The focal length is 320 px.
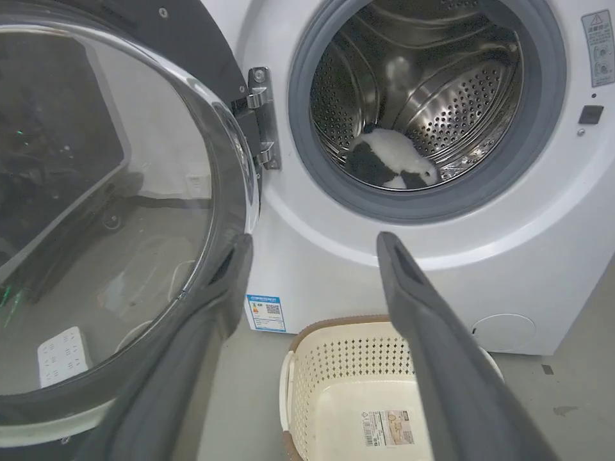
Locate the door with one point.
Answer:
(58, 211)

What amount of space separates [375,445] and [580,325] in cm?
52.8

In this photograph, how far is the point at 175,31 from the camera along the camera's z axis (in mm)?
273

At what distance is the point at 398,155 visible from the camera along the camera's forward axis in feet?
2.085

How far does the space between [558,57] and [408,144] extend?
33.8 centimetres

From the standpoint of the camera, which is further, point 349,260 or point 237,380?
point 237,380

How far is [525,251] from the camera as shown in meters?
0.453

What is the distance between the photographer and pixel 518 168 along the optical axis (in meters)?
0.405

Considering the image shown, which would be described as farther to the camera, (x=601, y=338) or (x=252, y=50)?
(x=601, y=338)

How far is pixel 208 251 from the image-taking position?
14.60 inches

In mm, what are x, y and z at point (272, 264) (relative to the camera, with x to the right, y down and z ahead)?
(-62, 63, 571)

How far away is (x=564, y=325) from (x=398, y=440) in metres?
0.351

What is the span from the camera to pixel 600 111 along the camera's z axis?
1.132 feet

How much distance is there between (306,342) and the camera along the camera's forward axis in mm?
538

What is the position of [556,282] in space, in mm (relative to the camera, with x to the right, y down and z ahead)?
(395, 84, 474)

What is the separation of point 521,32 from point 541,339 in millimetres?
515

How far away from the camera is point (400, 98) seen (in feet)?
2.375

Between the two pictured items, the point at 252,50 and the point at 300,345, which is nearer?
the point at 252,50
